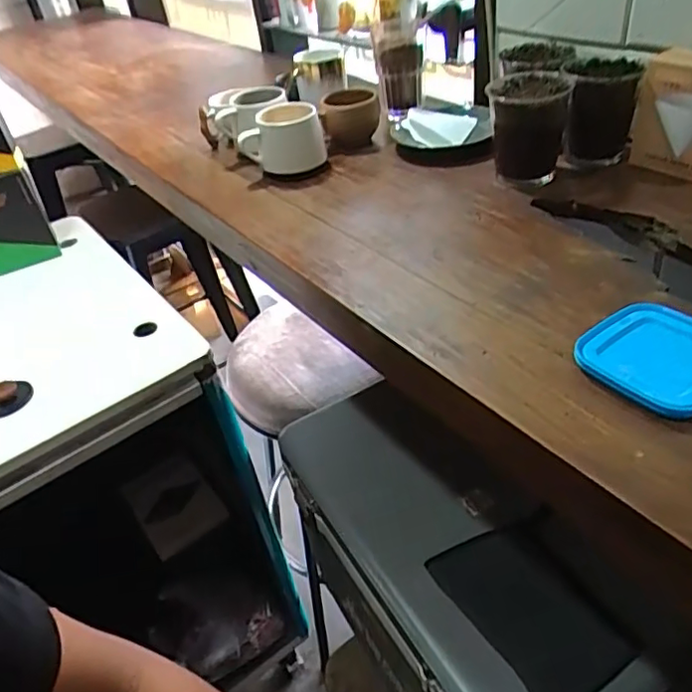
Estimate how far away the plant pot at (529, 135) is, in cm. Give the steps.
Edge pixels: (528, 71), (528, 184)
Actual size ≈ 13.1 cm
Apparent size = 184 - 71 = 113 px
Focal length ≈ 610 px
Distance from the camera = focal length · actual size / apparent size = 610 · 13.1 / 113 = 70.7 cm
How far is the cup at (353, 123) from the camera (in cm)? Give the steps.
Edge pixels: (350, 88), (350, 151)
Actual size ≈ 8.9 cm
Apparent size = 151 - 88 = 63 px
Distance from the camera = focal length · actual size / apparent size = 610 · 8.9 / 63 = 86.2 cm
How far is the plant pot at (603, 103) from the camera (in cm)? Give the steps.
Edge pixels: (597, 57), (597, 163)
Actual size ≈ 12.3 cm
Apparent size = 163 - 57 = 106 px
Distance from the camera = focal length · actual size / apparent size = 610 · 12.3 / 106 = 70.8 cm
